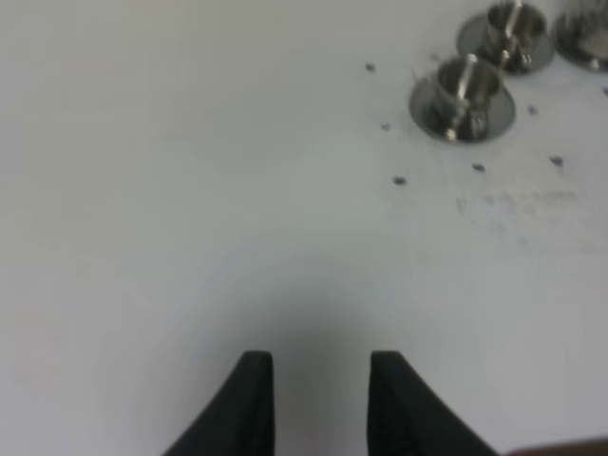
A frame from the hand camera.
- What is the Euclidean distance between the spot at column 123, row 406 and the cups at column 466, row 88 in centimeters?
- Estimated: 38.3 centimetres.
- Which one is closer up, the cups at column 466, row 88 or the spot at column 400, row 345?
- Pretty sure it's the spot at column 400, row 345.
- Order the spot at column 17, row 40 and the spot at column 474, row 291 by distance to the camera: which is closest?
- I'd say the spot at column 474, row 291.
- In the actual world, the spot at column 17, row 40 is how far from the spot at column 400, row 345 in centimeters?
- About 47.9 centimetres, straight-line.
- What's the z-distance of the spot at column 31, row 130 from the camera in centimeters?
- 52.0 centimetres.
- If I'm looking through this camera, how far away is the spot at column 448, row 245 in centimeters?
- It's about 46.2 centimetres away.
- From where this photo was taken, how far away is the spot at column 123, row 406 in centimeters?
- 39.4 centimetres from the camera.
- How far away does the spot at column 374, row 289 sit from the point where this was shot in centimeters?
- 44.1 centimetres, roughly.
